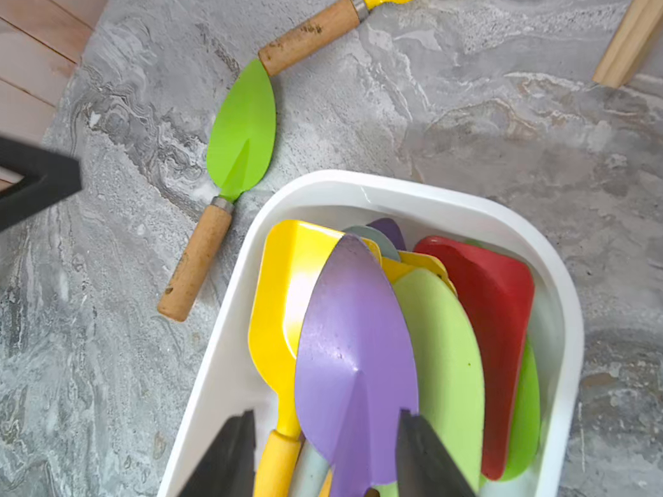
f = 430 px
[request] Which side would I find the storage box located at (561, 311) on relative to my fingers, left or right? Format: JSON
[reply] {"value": "right"}
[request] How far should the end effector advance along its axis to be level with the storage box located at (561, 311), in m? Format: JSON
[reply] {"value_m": 0.059}
